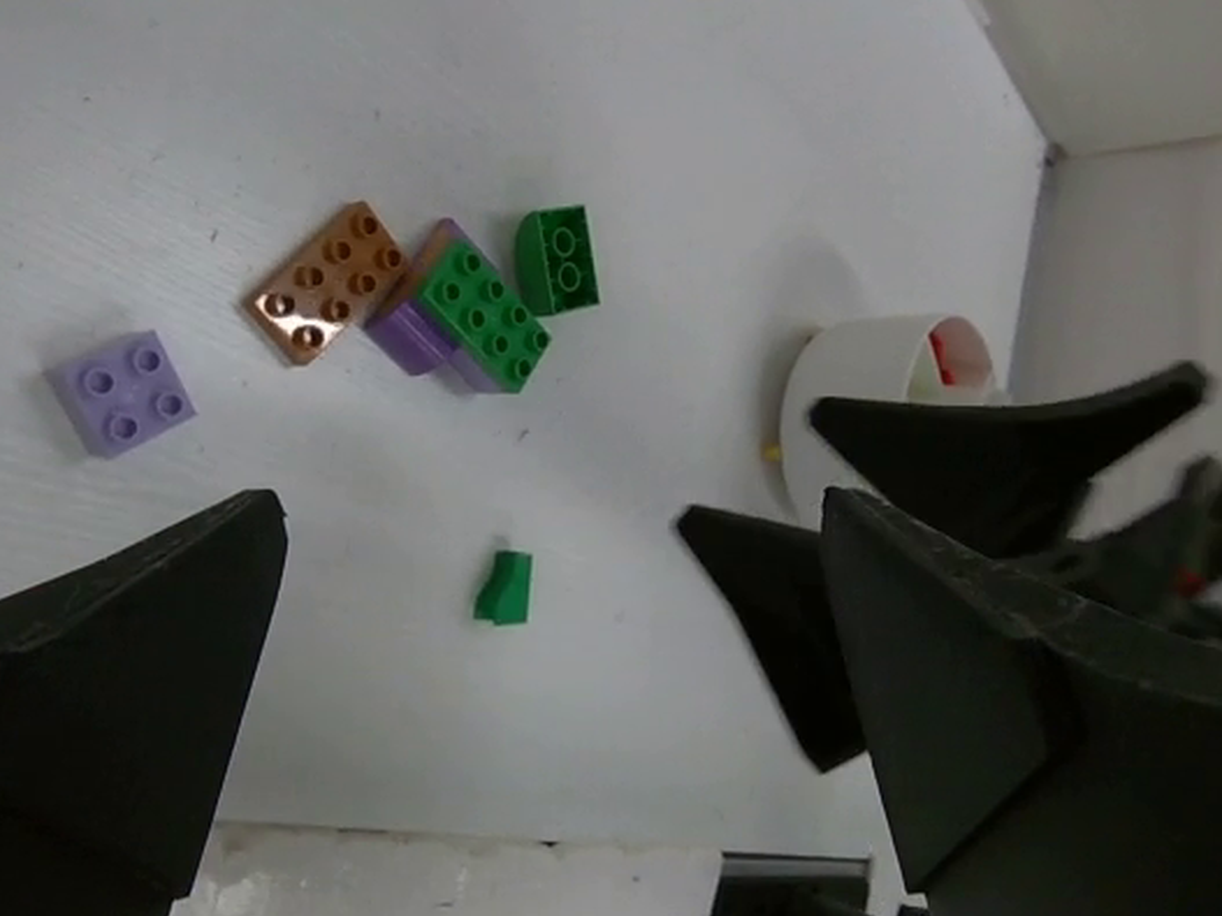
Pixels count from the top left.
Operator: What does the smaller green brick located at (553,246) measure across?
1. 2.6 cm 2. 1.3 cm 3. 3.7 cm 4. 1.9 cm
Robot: 3
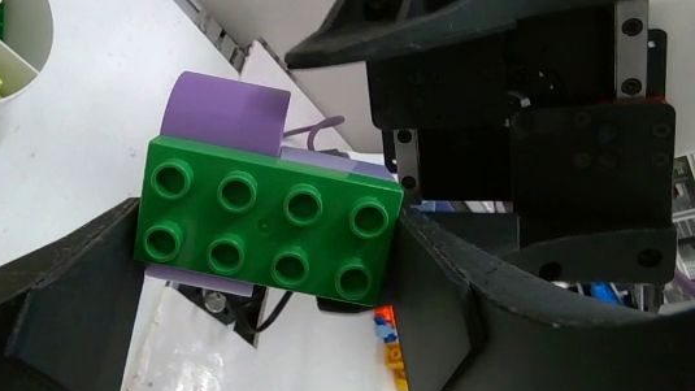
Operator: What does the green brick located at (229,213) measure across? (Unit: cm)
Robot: 3.2 cm.
